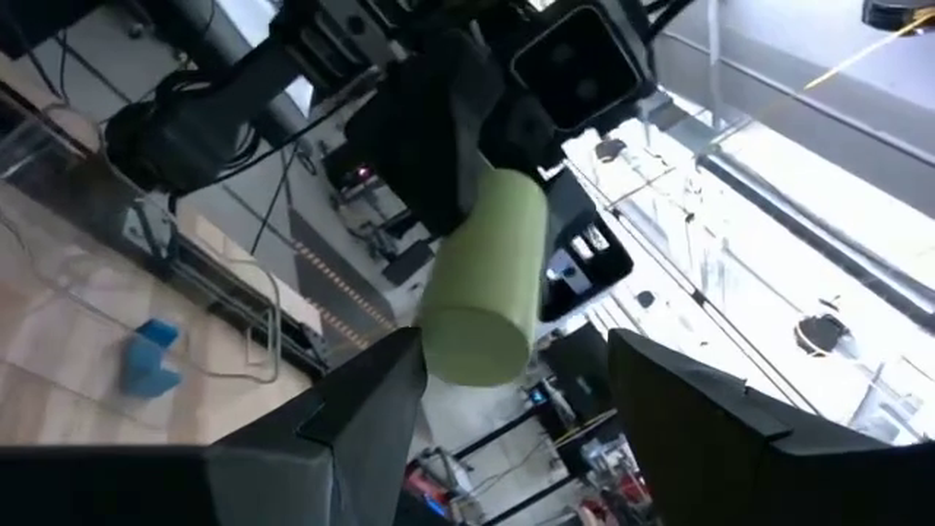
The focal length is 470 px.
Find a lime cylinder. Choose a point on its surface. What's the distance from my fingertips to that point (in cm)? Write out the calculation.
Where the fingertips would meet: pixel (522, 346), depth ≈ 10.9 cm
Lime cylinder: pixel (478, 311), depth ≈ 10.7 cm
Ahead = object depth - fingertip depth = 10.7 - 10.9 = -0.2 cm
Right of the fingertips ≈ -1.0 cm
Down from the fingertips ≈ -0.8 cm
Straight-line distance = √(ahead² + right² + down²) = √((-0.2)² + (-1.0)² + (-0.8)²) = 1.3 cm
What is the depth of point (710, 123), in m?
3.653
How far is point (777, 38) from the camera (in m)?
2.849
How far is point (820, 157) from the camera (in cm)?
303.3
